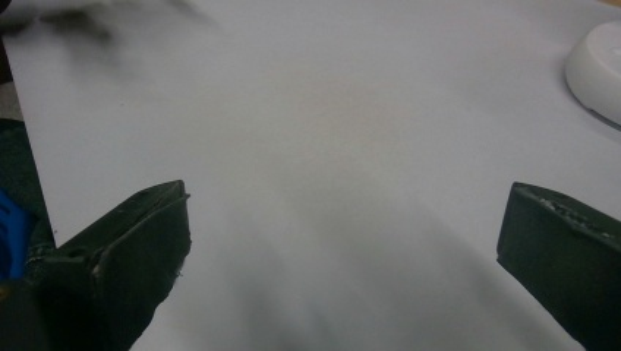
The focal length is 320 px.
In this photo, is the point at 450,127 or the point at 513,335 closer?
the point at 513,335

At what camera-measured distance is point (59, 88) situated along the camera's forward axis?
0.25 meters

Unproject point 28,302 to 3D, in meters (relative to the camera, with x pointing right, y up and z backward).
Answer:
(-0.043, -0.020, -0.049)

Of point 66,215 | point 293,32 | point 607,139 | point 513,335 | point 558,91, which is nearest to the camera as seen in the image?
point 513,335

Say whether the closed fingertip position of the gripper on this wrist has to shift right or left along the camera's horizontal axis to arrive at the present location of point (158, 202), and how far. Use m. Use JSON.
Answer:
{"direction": "left", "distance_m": 0.043}

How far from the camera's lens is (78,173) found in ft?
0.64

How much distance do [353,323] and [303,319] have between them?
0.02 meters

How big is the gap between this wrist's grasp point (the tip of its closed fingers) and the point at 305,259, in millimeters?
58

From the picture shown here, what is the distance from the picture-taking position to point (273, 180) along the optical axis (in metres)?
0.19

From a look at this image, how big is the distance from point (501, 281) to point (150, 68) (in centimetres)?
29.0

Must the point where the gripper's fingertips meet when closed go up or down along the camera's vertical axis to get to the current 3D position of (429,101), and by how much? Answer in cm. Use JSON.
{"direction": "up", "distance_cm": 6.0}

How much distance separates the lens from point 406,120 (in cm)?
21.8

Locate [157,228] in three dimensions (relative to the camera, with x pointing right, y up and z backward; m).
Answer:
(-0.034, -0.012, -0.070)

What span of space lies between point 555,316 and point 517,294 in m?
0.08

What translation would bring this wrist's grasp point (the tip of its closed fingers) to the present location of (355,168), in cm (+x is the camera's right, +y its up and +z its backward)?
(1.8, 1.0, -8.0)

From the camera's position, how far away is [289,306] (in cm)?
14.3

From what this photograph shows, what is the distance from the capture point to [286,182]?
18.7 centimetres

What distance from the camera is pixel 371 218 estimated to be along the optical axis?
0.558 ft

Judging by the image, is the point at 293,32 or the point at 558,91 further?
the point at 293,32

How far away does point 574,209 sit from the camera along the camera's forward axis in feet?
0.23

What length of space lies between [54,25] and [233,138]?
10.34 inches

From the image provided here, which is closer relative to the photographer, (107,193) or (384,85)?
(107,193)

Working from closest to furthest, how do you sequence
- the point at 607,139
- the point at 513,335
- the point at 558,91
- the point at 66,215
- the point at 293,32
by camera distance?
the point at 513,335 < the point at 66,215 < the point at 607,139 < the point at 558,91 < the point at 293,32

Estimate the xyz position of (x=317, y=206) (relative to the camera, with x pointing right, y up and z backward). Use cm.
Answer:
(0.4, -1.8, -17.6)

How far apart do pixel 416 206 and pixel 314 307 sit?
0.08 m

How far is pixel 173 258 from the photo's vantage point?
0.08 metres

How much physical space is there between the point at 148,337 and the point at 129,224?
0.10 metres
